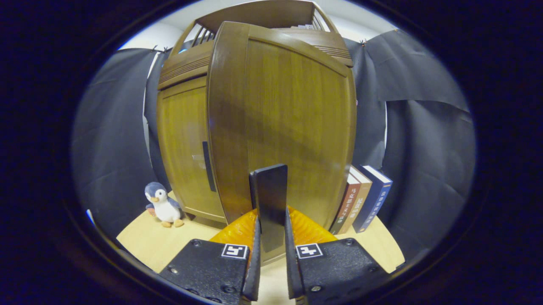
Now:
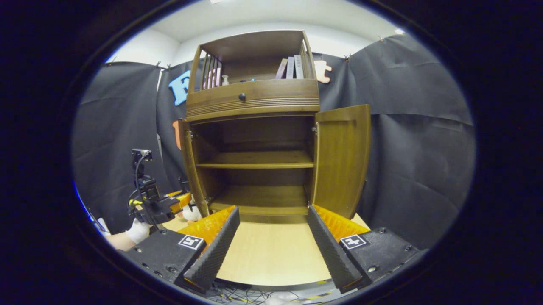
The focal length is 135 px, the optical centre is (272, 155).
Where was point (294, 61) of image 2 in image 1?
[306, 28]
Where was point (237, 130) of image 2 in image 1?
hidden
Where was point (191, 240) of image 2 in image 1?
on the gripper
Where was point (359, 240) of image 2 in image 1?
on the gripper
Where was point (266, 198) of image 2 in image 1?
hidden
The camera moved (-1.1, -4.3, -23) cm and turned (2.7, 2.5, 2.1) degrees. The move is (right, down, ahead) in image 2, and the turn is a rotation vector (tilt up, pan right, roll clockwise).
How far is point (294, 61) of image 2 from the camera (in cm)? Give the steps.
In image 1: (306, 28)
Lens distortion: too large to triangulate
Estimated depth: about 58.9 cm
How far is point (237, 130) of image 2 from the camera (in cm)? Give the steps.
In image 1: hidden, so can't triangulate
Estimated depth: about 84.9 cm
